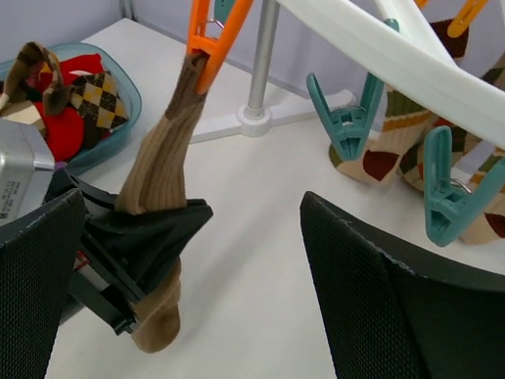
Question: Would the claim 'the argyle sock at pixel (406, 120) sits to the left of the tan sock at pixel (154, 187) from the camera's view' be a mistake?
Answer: Yes.

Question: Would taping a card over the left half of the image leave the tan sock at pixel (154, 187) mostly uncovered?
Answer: No.

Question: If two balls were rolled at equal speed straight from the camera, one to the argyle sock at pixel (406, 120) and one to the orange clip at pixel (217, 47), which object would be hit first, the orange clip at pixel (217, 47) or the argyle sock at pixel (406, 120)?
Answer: The orange clip.

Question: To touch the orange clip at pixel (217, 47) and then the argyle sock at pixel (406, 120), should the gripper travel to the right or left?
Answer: Right.

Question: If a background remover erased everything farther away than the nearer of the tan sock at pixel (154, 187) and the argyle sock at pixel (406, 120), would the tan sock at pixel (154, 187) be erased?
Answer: No.

